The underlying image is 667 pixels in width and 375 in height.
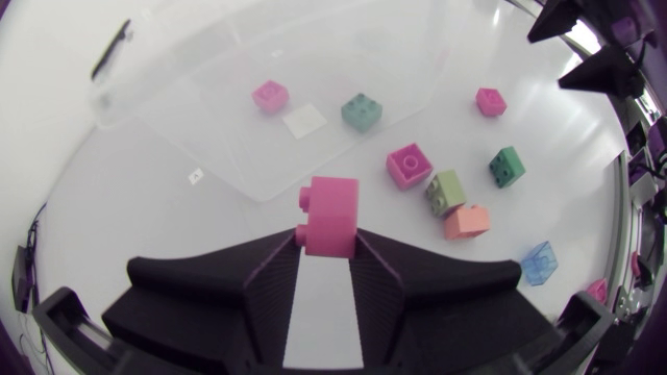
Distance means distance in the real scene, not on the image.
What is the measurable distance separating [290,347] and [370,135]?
0.707ft

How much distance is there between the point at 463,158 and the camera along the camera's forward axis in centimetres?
21.9

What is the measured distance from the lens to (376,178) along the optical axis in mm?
220

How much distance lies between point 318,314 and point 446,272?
15.6 cm

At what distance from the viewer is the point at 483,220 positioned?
0.516ft

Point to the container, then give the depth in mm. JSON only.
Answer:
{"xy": [210, 116], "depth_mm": 104}

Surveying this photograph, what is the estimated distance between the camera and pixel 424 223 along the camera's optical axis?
19.3 cm

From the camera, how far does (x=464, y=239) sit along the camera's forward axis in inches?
7.10

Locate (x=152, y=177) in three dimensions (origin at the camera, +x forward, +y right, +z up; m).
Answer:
(0.253, -0.226, -0.010)

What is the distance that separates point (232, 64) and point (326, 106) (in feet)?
0.274

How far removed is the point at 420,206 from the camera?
20.1 centimetres

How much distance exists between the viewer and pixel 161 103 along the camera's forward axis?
0.247 feet

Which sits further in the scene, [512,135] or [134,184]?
[134,184]

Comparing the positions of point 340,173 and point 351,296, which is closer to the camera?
point 351,296

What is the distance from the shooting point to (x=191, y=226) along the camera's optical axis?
21.5cm

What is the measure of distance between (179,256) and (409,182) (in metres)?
0.235

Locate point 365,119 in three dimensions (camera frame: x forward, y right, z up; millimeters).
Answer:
(206, 37, 45)
